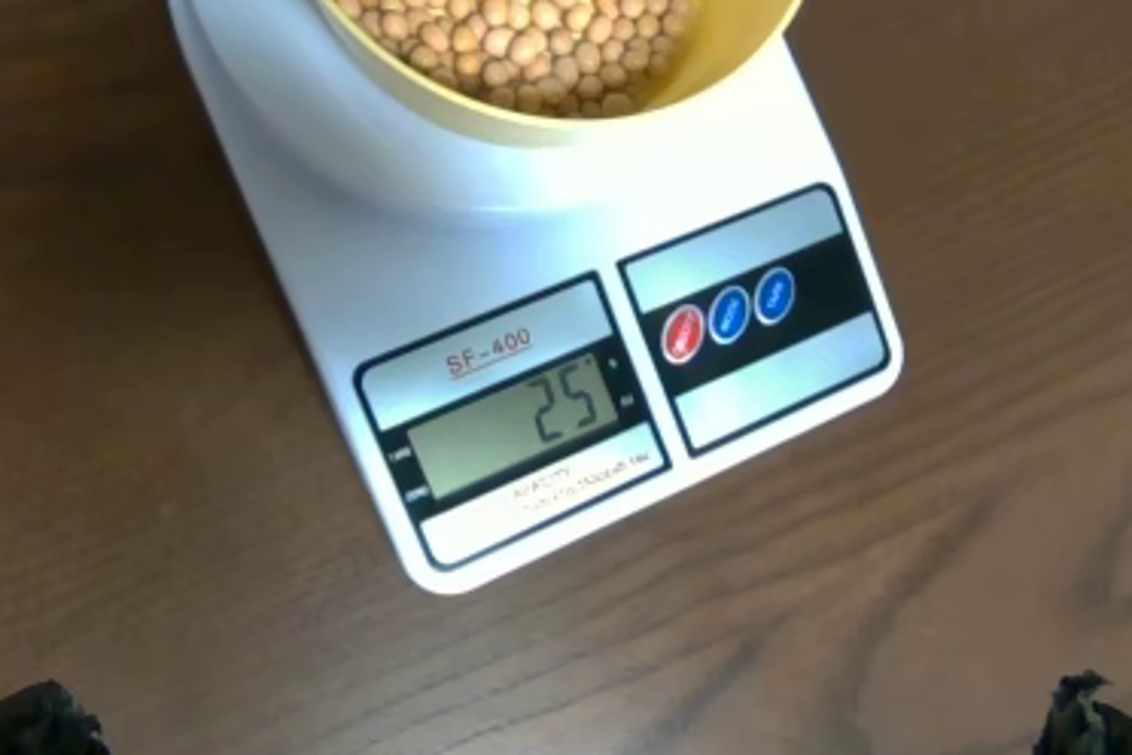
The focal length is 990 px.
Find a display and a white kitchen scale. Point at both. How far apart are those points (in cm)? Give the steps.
Display: at (515, 424), depth ≈ 24.9 cm
White kitchen scale: at (597, 312), depth ≈ 25.5 cm
Offset across the image ≈ 3.6 cm
Depth offset = 25.5 − 24.9 = 0.6 cm
Distance = √(offset across the image² + depth offset²) = √(3.6² + 0.6²) = 3.6 cm
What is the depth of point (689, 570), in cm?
27.5
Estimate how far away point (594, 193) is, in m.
0.25
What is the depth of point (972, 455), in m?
0.30
